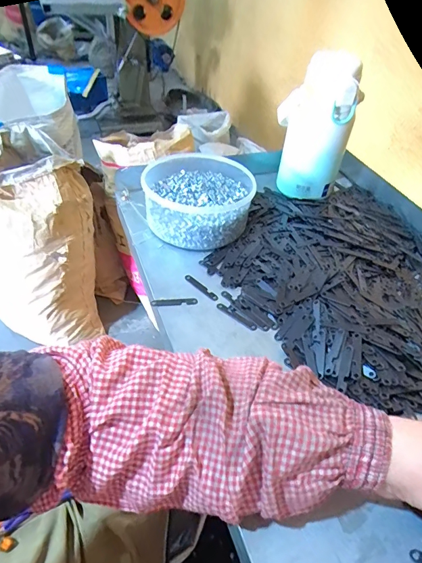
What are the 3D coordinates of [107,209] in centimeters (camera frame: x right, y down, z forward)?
(-39.1, -27.3, 145.3)

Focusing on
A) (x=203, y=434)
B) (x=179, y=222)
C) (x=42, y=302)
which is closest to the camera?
(x=203, y=434)

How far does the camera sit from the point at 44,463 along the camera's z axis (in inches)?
9.66

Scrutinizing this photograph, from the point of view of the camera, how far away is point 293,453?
9.47 inches

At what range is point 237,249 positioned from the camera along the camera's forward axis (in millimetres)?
507

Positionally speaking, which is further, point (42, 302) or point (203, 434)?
point (42, 302)

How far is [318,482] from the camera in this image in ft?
0.81

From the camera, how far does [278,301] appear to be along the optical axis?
0.43m

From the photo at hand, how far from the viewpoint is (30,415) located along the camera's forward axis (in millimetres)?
234

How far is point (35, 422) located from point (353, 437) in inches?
7.89

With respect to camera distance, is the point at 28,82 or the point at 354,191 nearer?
the point at 354,191

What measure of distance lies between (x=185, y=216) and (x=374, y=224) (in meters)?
0.27

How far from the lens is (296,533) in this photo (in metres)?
0.28

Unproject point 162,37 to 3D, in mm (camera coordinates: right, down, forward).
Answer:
(-314, -1583, 2488)

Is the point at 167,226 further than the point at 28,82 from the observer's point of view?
No

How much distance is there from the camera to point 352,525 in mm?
282

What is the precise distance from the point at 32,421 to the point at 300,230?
1.352 feet

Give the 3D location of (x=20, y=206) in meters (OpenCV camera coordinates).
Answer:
(-0.541, -0.214, 1.090)

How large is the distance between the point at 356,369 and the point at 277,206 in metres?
0.30

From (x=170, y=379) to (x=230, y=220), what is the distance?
269 mm

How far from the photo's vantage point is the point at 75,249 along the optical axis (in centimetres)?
120.4

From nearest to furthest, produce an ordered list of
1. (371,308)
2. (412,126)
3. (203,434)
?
(203,434) → (371,308) → (412,126)

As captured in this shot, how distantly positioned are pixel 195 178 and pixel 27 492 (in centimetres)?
43.2
